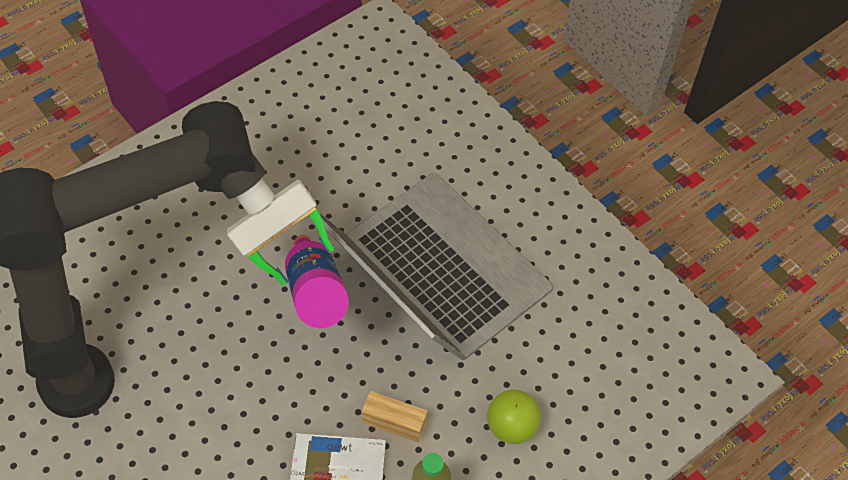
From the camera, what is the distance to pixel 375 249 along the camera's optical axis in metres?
2.095

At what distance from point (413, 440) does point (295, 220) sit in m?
0.403

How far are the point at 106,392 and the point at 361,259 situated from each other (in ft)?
1.507

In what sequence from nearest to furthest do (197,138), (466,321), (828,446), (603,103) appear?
(197,138) < (466,321) < (828,446) < (603,103)

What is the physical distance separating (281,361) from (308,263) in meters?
0.286

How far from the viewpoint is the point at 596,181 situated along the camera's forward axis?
3.224 m

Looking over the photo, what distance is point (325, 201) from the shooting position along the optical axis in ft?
7.083

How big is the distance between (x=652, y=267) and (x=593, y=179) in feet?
3.745

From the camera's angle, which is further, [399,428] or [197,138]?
[399,428]

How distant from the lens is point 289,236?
6.952ft

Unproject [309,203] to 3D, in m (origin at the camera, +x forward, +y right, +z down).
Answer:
(1.811, -0.170, -0.054)

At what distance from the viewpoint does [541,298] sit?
206.1 centimetres

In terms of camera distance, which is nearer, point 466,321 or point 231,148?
point 231,148

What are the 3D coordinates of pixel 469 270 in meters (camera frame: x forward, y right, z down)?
(2.079, 0.078, 0.052)

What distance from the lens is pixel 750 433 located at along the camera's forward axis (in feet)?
9.390

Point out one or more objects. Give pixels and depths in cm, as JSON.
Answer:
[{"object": "bottle", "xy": [315, 284], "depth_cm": 170.4}, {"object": "laptop", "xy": [445, 266], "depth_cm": 208.1}]

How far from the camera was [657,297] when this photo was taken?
2075 mm

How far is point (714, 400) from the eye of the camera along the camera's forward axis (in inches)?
77.89
